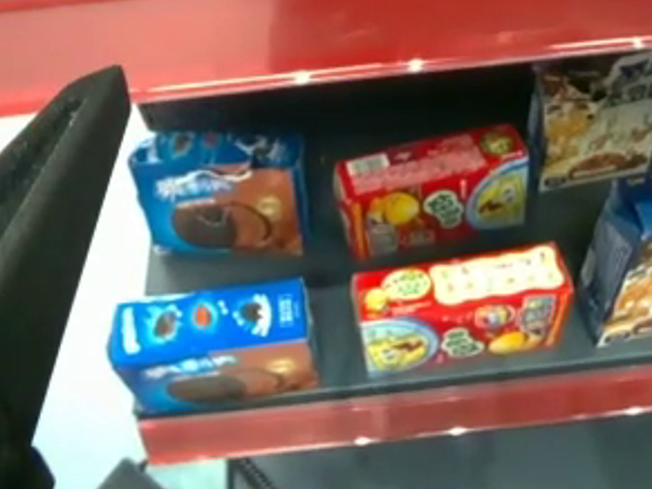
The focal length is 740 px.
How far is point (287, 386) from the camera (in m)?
0.517
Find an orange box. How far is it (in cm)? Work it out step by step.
Position in the image: (467, 308)
Opposite edges: (362, 325), (572, 291)
Size in pixels = sqrt((572 - 362)^2 + (325 - 291)^2) = 213 px
True size: about 14.2 cm
Distance from the camera = focal length * true size / size in pixels = 740 * 14.2 / 213 = 49.3 cm
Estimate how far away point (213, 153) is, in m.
0.555
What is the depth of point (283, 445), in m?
0.535
